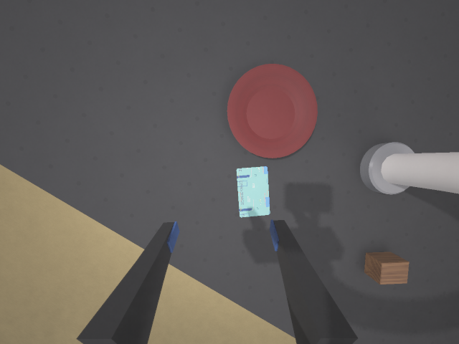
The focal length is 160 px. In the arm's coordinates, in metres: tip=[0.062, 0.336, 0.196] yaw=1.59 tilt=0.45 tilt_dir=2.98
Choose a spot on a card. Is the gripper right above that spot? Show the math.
Card: pixel (253, 191)
Going straight down, the gripper lands at: (220, 184)
Error right in the image ≈ 0.057 m
Error up in the image ≈ -0.015 m
Image right, in the arm's axes = (cos(yaw), sin(yaw)) = (cos(1.59), sin(1.59)) = (-0.019, 1.000)
Image up, in the arm's axes = (-sin(yaw), cos(yaw)) = (-1.000, -0.019)
Move = error right * image right + error up * image up = 0.057 * (-0.019, 1.000) + (-0.015) * (-1.000, -0.019) = (0.014, 0.057) m
Goal = tip + move = (0.062, 0.336) + (0.014, 0.057) = (0.076, 0.393) m
Length of the move = sqrt(0.014^2 + 0.057^2) = 0.059 m
Lined up (within 0.02 m)? 0.059 >= 0.02, so no
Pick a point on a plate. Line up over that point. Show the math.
Plate: pixel (272, 110)
Going straight down, the gripper lands at: (220, 184)
Error right in the image ≈ 0.090 m
Error up in the image ≈ 0.120 m
Image right, in the arm's axes = (cos(yaw), sin(yaw)) = (cos(1.59), sin(1.59)) = (-0.019, 1.000)
Image up, in the arm's axes = (-sin(yaw), cos(yaw)) = (-1.000, -0.019)
Move = error right * image right + error up * image up = 0.090 * (-0.019, 1.000) + 0.120 * (-1.000, -0.019) = (-0.122, 0.088) m
Goal = tip + move = (0.062, 0.336) + (-0.122, 0.088) = (-0.060, 0.424) m
Length of the move = sqrt((-0.122)^2 + 0.088^2) = 0.150 m
Lined up before moving (within 0.02 m)? 0.150 >= 0.02, so no
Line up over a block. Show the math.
Block: pixel (386, 268)
Going straight down, the gripper lands at: (220, 184)
Error right in the image ≈ 0.276 m
Error up in the image ≈ -0.151 m
Image right, in the arm's axes = (cos(yaw), sin(yaw)) = (cos(1.59), sin(1.59)) = (-0.019, 1.000)
Image up, in the arm's axes = (-sin(yaw), cos(yaw)) = (-1.000, -0.019)
Move = error right * image right + error up * image up = 0.276 * (-0.019, 1.000) + (-0.151) * (-1.000, -0.019) = (0.146, 0.279) m
Goal = tip + move = (0.062, 0.336) + (0.146, 0.279) = (0.208, 0.615) m
Length of the move = sqrt(0.146^2 + 0.279^2) = 0.315 m
Lined up before moving (within 0.02 m)? 0.315 >= 0.02, so no
